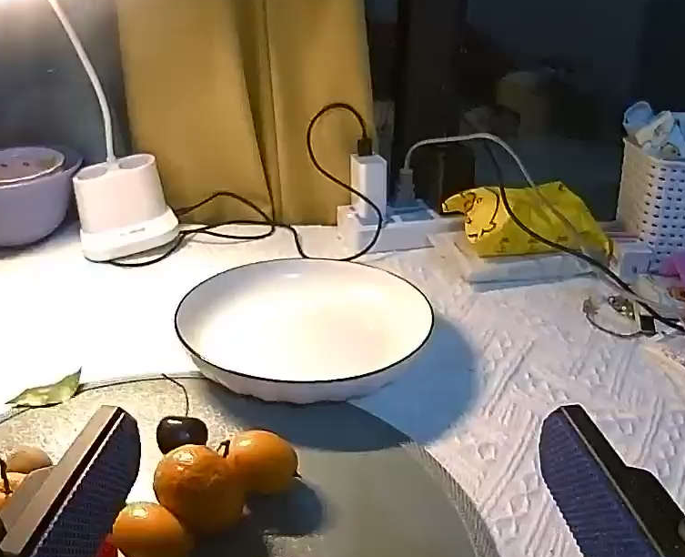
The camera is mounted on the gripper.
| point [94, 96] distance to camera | 20in |
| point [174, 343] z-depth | 16in |
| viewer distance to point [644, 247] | 19in |
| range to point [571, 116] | 25in |
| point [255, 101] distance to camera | 22in |
